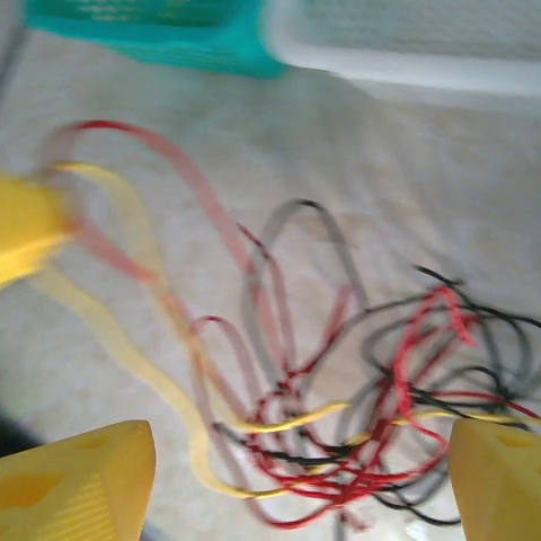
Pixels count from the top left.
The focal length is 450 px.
[request] What's the approach-axis offset to the teal basket at x=200, y=34 from the fingertips? Answer in cm. No need to be exact.
[reply] 27 cm
[request] Still short of the white basket at x=513, y=73 after the jaws advance 20 cm straight ahead? Yes or no?
[reply] No
[request] Should you shift left or right to be lined up with the teal basket at x=200, y=34?
[reply] Left
[request] Would a move to the left bring the gripper in line with the white basket at x=513, y=73? Yes or no?
[reply] No
